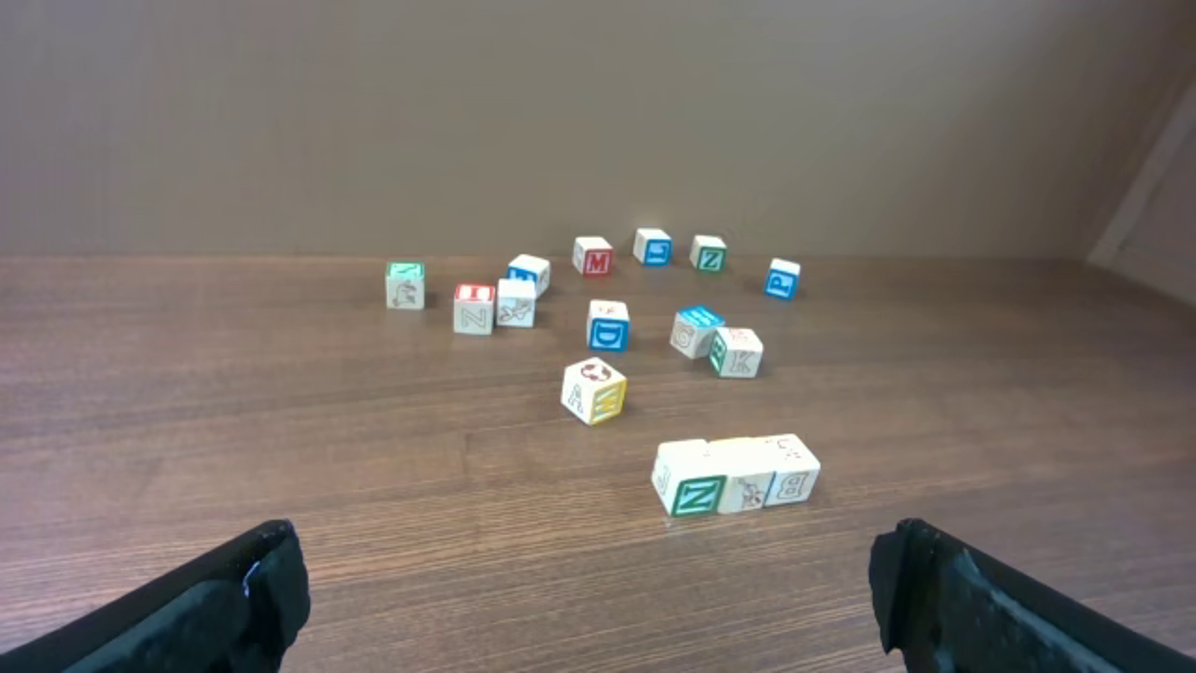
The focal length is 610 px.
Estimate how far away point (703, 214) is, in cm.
68.2
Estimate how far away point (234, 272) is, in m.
0.526
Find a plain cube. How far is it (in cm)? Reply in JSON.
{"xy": [516, 290], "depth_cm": 49.0}
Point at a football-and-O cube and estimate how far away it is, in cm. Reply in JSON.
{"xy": [475, 296], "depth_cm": 47.8}
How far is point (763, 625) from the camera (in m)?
0.287
